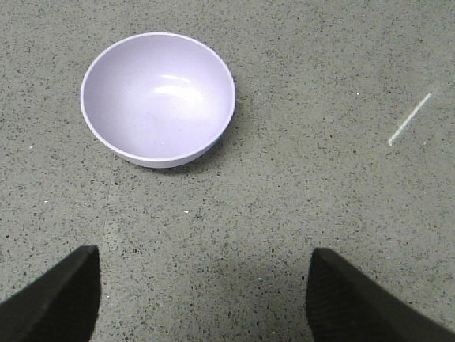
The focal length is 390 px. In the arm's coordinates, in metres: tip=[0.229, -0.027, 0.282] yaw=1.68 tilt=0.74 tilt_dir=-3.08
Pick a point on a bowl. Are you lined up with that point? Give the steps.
Bowl: at (159, 90)
Going straight down, the gripper lands at: (187, 309)
Offset right in the picture ≈ -0.036 m
Offset up in the picture ≈ 0.206 m
Picture right, in the arm's axes = (cos(yaw), sin(yaw)) = (cos(1.68), sin(1.68)) = (-0.109, 0.994)
Picture up, in the arm's axes = (-sin(yaw), cos(yaw)) = (-0.994, -0.109)
Move = offset right × picture right + offset up × picture up = -0.036 × (-0.109, 0.994) + 0.206 × (-0.994, -0.109) = (-0.201, -0.058) m
Goal = tip + move = (0.229, -0.027) + (-0.201, -0.058) = (0.028, -0.085) m
Distance to move = √((-0.201)² + (-0.058)²) = 0.209 m
Lined up (within 0.02 m)? 0.209 ≥ 0.02, so no
